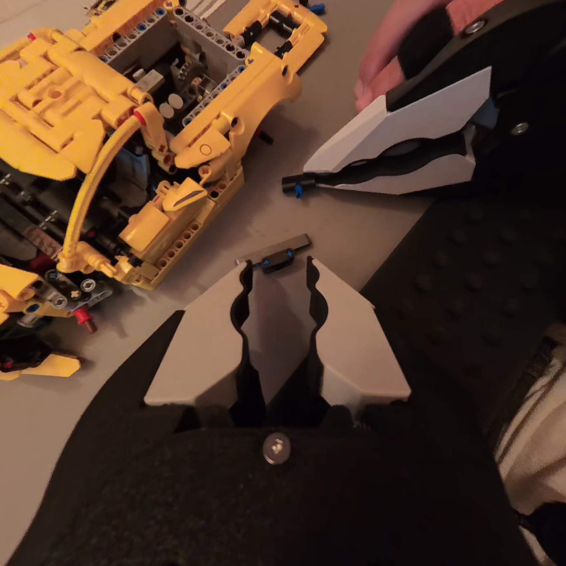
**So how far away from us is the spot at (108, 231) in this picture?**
11.9 cm

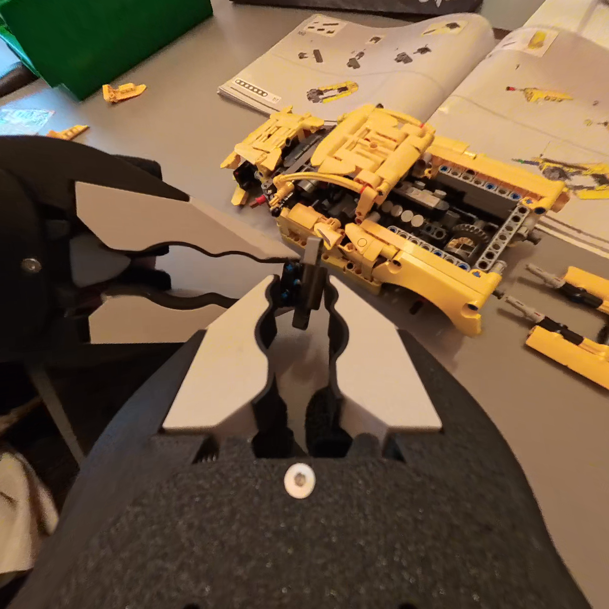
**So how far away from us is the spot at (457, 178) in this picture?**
17.6 cm

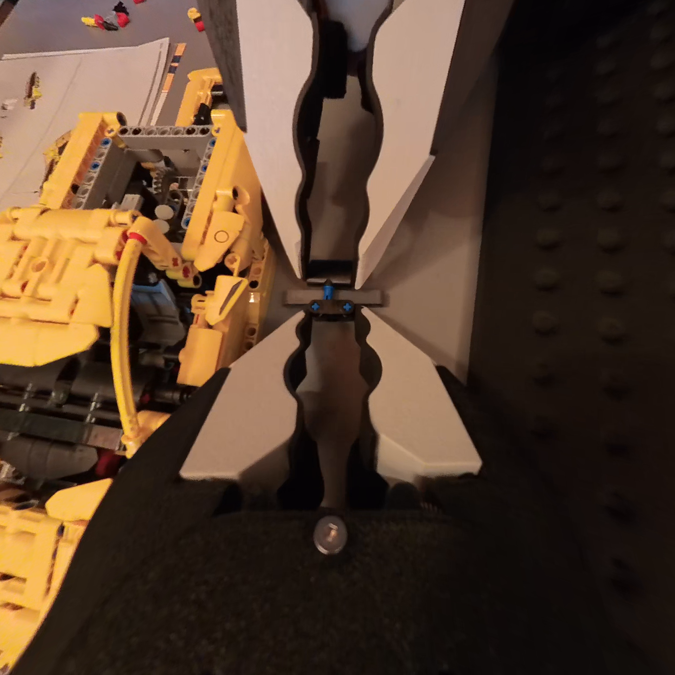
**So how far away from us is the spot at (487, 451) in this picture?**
6.8 cm

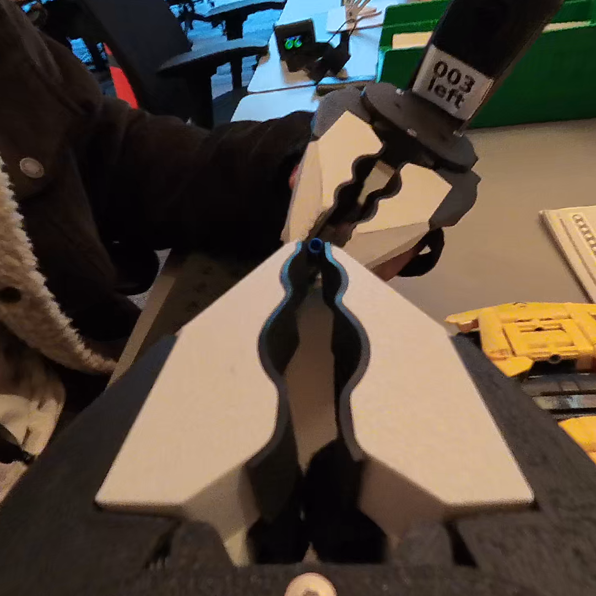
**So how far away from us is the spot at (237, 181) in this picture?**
38.5 cm

